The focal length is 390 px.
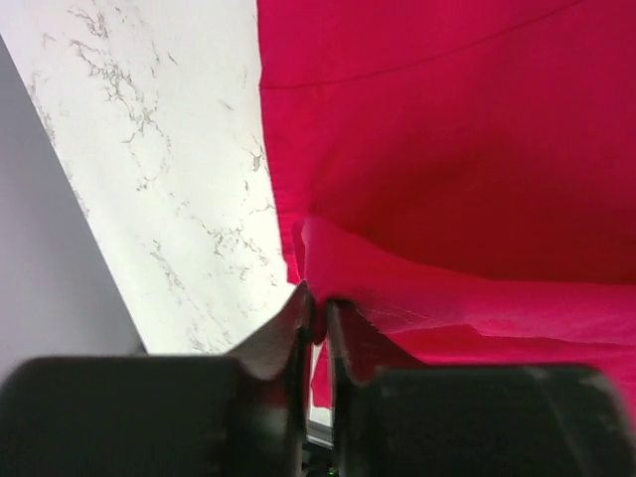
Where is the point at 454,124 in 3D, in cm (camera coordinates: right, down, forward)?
(6.4, -5.6, 18.9)

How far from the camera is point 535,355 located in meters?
0.221

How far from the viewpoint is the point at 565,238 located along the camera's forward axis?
0.643ft

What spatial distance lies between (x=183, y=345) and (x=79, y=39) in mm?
303

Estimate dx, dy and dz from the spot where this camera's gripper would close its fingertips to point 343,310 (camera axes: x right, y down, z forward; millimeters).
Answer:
(7, 2, -37)

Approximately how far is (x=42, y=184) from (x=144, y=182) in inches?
6.33

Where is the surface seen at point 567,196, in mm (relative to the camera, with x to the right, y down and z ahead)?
(118, -21, 186)

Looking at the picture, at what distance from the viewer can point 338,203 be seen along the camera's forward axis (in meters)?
0.238

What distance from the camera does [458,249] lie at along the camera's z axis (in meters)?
0.223

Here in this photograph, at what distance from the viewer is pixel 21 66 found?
0.310 metres

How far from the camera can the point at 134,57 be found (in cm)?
25.8

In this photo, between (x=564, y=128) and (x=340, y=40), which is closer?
(x=564, y=128)

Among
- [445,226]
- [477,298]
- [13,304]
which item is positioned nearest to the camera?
[477,298]

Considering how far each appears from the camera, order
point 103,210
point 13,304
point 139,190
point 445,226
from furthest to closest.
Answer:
1. point 13,304
2. point 103,210
3. point 139,190
4. point 445,226

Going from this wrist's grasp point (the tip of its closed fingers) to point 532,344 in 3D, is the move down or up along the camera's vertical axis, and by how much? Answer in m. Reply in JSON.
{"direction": "down", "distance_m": 0.040}

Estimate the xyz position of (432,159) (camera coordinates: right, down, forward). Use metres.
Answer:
(0.057, -0.042, 0.203)

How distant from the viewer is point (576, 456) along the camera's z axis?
0.029 metres

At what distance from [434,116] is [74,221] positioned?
0.399m

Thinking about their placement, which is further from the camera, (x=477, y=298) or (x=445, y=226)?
(x=445, y=226)

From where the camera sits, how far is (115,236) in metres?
0.377

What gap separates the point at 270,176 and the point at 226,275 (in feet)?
0.391

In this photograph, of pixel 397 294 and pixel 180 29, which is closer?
pixel 397 294

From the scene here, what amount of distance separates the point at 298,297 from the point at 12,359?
434 mm

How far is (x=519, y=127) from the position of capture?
0.586ft

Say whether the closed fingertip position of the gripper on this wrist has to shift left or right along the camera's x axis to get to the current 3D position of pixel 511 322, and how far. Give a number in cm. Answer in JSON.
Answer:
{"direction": "right", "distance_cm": 9.2}

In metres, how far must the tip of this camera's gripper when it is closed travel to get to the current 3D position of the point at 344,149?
0.100

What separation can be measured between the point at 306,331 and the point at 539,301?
132 mm
